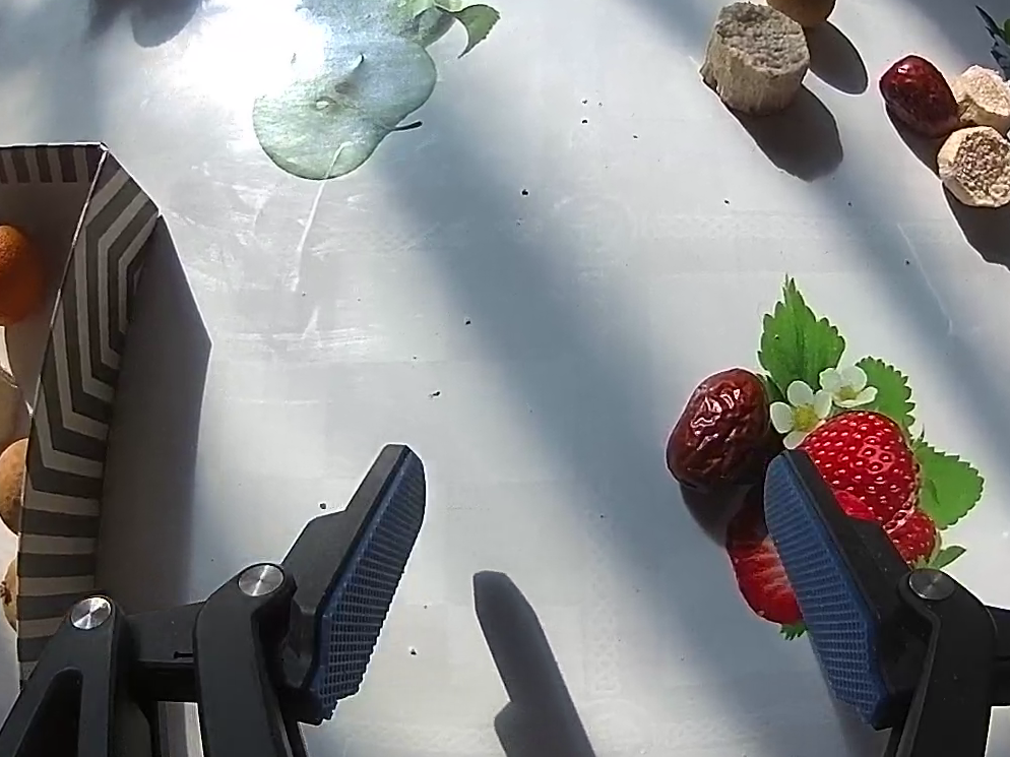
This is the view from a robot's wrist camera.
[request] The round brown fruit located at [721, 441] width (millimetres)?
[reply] 23
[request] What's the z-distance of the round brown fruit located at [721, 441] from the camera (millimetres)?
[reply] 130
